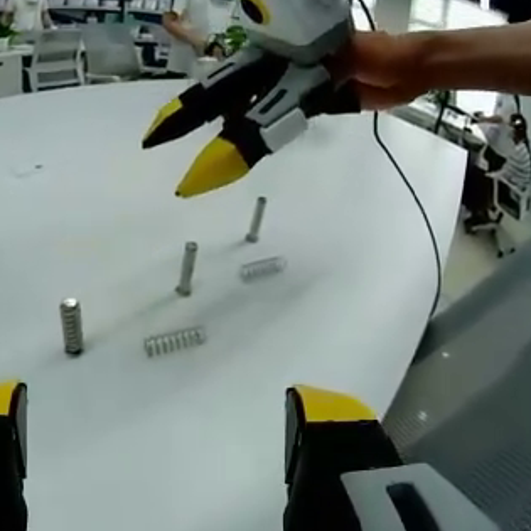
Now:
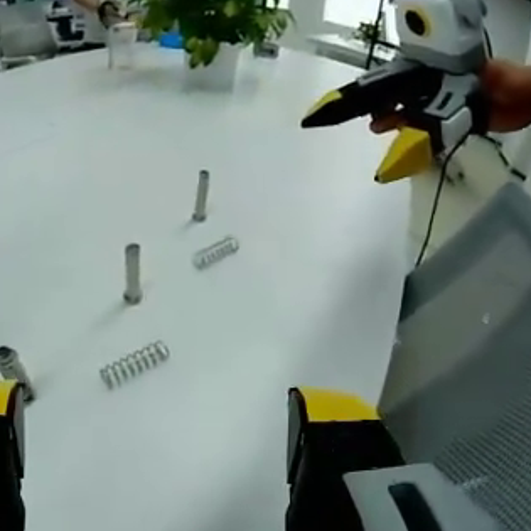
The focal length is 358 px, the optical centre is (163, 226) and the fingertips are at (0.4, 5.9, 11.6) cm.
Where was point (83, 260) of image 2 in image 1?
[144, 254]
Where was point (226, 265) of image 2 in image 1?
[270, 281]
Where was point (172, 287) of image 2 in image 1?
[219, 288]
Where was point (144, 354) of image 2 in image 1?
[184, 335]
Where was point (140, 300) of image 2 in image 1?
[190, 294]
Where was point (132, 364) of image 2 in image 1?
[172, 341]
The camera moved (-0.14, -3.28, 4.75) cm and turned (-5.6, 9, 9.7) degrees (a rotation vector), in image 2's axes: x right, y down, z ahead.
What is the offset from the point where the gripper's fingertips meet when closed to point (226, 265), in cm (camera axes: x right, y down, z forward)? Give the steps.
Same point in image 1: (270, 281)
Lens distortion: small
With the camera's turn undone = (270, 281) rotated by (5.6, -9, -9.7) degrees = (215, 231)
Disparity in y = 231 − 265 = -34 px
Pixels from centre = 231 − 226 = 5 px
Depth = (focal length × move down − pixels from centre × move ahead) / disparity = (358 × (-3.28) − 5 × 4.75) / (-34) = (-1174.24 − 23.75) / (-34) = -1197.99 / (-34) = 35.2 cm
Right of the camera ≈ 6.3 cm
Down from the camera ≈ 3.9 cm
Offset = (right, down, depth) − fingertips = (6.3, 3.9, 35.2) − (0.4, 5.9, 11.6) = (5.9, -2.0, 23.6) cm
Between the fingers? no
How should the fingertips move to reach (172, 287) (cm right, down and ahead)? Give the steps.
Same point in image 1: (219, 288)
Lens distortion: small
With the camera's turn undone = (219, 288) rotated by (5.6, -9, -9.7) degrees = (169, 247)
Disparity in y = 247 − 287 = -40 px
Pixels from centre = 247 − 226 = 21 px
Depth = (focal length × move down − pixels from centre × move ahead) / disparity = (358 × (-3.28) − 21 × 4.75) / (-40) = (-1174.24 − 99.75) / (-40) = -1273.99 / (-40) = 31.8 cm
Right of the camera = (x − centre x) × depth / focal length = (172 − 163) × 31.8 / 358 = 0.8 cm
Down from the camera = (y − centre y) × depth / focal length = (287 − 226) × 31.8 / 358 = 5.4 cm
Offset = (right, down, depth) − fingertips = (0.8, 5.4, 31.8) − (0.4, 5.9, 11.6) = (0.4, -0.5, 20.2) cm
Between the fingers? no
